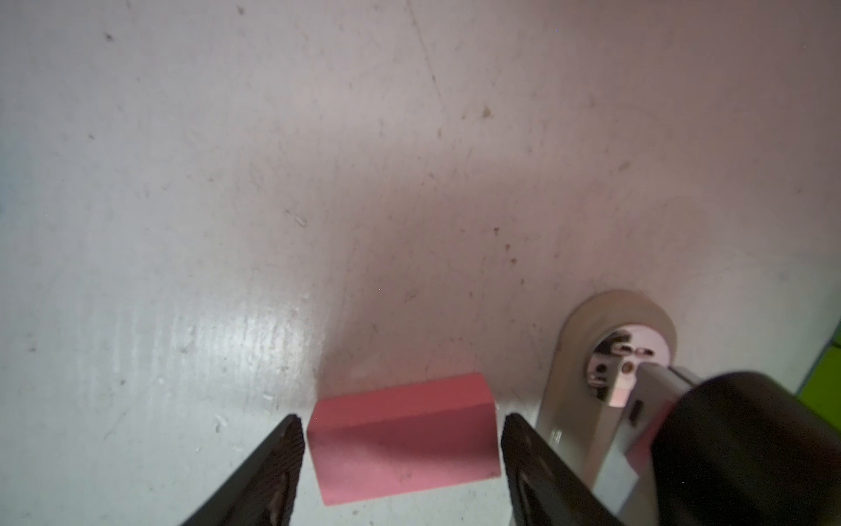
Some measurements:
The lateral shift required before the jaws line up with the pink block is 2 millimetres left.
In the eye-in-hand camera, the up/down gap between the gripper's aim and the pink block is 4 millimetres down.
